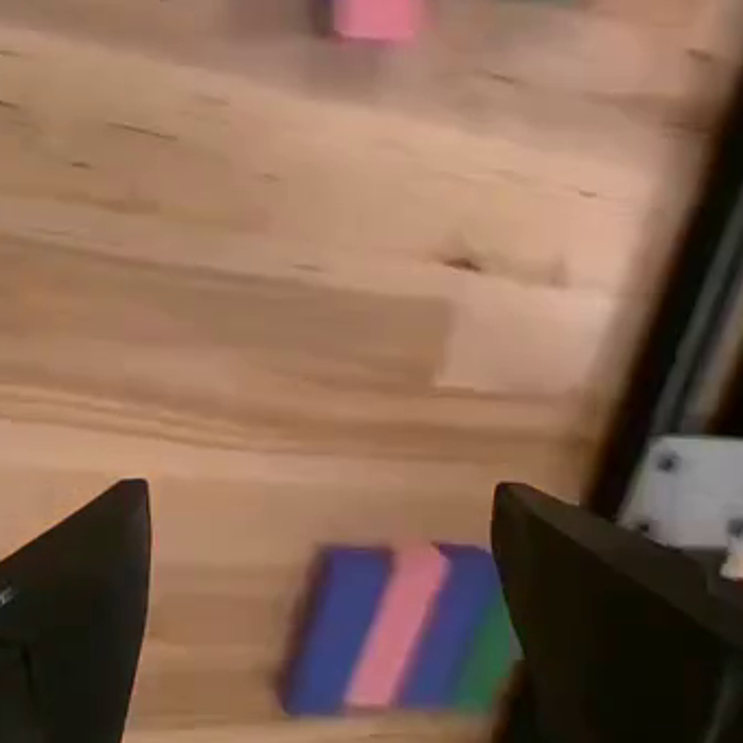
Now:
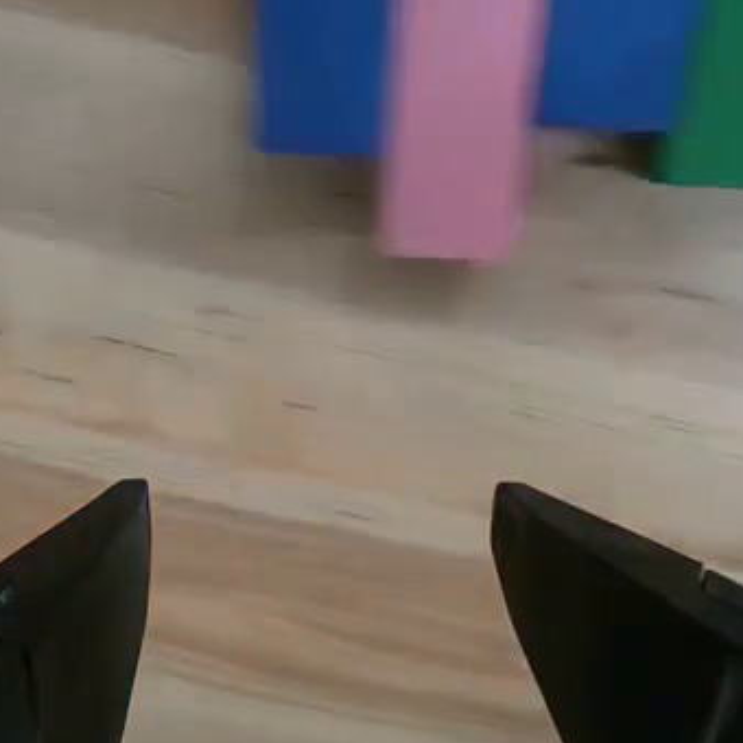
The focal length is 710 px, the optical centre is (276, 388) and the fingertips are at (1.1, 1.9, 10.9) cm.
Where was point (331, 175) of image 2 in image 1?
out of view
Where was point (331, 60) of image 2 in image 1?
out of view
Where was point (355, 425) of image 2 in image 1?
[308, 190]
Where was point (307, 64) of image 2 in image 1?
out of view
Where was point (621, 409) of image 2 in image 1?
[477, 167]
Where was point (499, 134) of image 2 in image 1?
out of view
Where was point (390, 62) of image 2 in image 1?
out of view
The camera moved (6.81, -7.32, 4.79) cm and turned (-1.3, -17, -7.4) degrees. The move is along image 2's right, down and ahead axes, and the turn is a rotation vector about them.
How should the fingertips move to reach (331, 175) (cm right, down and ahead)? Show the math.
Same point in image 1: out of view, so can't triangulate
Estimated depth ≈ 14.8 cm
Right of the camera = (x − centre x) × depth ÷ focal length = (331 − 276) × 14.8 ÷ 710 = 1.1 cm
Down from the camera = (y − centre y) × depth ÷ focal length = (175 − 388) × 14.8 ÷ 710 = -4.4 cm
Offset = (right, down, depth) − fingertips = (1.1, -4.4, 14.8) − (1.1, 1.9, 10.9) = (0.0, -6.3, 3.9) cm
If I closed now, would that point be between the fingertips? no
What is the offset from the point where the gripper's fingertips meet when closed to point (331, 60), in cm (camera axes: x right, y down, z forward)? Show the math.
Same point in image 1: out of view, so can't triangulate
Estimated depth ≈ 12.7 cm
Right of the camera = (x − centre x) × depth ÷ focal length = (331 − 276) × 12.7 ÷ 710 = 1.0 cm
Down from the camera = (y − centre y) × depth ÷ focal length = (60 − 388) × 12.7 ÷ 710 = -5.9 cm
Offset = (right, down, depth) − fingertips = (1.0, -5.9, 12.7) − (1.1, 1.9, 10.9) = (-0.1, -7.8, 1.8) cm
If I closed now, would that point be between the fingertips? no
